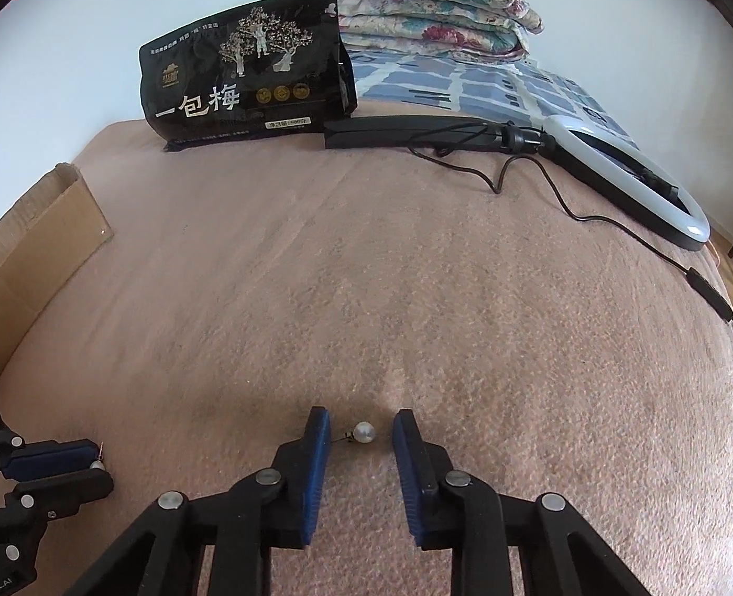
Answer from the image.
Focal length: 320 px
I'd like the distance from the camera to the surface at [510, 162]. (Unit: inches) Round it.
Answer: Around 10in.
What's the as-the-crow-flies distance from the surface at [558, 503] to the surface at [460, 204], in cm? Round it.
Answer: Approximately 19cm.
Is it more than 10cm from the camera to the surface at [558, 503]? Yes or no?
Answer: no
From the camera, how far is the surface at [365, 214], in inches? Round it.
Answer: Approximately 8in.
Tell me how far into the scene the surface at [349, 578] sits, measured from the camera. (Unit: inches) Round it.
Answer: It's about 3in away.
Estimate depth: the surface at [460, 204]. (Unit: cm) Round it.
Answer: Roughly 21cm.
